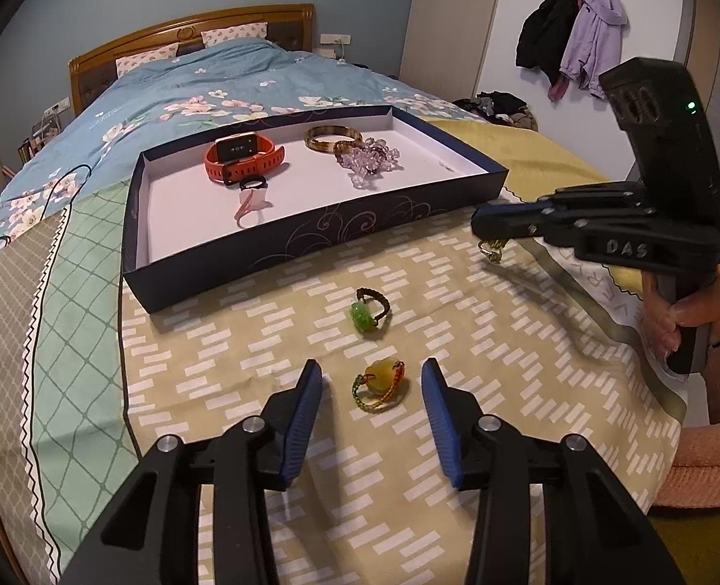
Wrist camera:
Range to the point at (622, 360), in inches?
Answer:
Approximately 5.7 in
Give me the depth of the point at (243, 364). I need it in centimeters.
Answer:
Approximately 13.0 cm
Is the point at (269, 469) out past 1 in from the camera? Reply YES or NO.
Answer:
YES
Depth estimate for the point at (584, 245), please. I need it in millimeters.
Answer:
Approximately 112 mm
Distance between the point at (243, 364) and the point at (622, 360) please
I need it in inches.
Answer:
Approximately 9.3 in
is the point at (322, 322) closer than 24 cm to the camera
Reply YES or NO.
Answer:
YES
